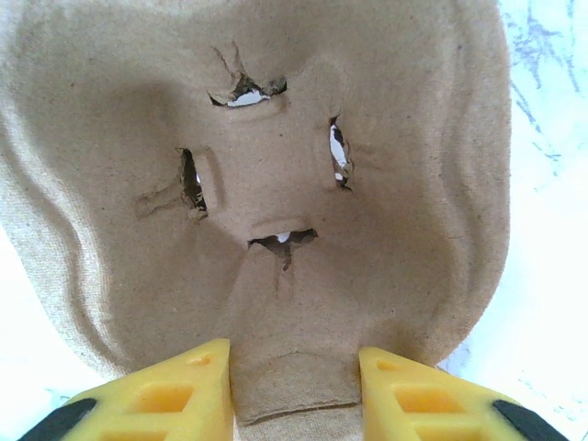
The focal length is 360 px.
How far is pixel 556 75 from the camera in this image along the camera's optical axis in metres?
0.14

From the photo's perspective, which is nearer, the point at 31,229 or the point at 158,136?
the point at 31,229

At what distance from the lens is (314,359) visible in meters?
0.09

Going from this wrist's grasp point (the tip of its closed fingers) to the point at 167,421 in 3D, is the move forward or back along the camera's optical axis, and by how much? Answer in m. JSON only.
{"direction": "back", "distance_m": 0.035}

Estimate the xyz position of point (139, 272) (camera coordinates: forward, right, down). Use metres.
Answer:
(0.096, -0.041, 0.013)

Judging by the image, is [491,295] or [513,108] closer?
[491,295]

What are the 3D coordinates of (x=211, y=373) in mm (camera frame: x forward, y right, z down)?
(74, -17, 31)

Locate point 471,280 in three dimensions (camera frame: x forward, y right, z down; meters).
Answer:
(0.078, 0.039, 0.012)

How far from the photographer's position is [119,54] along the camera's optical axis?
0.299 ft

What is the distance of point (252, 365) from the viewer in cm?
8.5

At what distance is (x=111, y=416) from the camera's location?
0.06m

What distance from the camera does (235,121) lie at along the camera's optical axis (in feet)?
0.37

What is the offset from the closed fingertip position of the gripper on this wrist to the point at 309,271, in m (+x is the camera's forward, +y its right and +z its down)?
(0.014, 0.004, -0.022)

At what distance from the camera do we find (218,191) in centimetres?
12.1

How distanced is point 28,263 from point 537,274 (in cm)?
19.3

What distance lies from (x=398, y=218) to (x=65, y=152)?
8.2 centimetres

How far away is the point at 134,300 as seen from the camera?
0.09 m

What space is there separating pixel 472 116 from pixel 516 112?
0.10 metres

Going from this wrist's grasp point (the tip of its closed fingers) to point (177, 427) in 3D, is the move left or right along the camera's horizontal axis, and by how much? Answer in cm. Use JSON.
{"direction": "left", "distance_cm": 1.9}

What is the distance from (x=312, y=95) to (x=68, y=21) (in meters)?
0.06

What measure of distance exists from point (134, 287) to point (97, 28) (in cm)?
6.3

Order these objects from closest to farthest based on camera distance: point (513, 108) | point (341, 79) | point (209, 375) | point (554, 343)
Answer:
point (209, 375), point (341, 79), point (513, 108), point (554, 343)

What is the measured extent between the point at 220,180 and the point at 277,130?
2.5cm

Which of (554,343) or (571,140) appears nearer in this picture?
(571,140)

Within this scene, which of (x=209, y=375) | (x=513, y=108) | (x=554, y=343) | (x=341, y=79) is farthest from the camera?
(x=554, y=343)

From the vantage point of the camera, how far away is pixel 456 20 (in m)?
0.07

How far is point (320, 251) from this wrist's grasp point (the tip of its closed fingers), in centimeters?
3.5
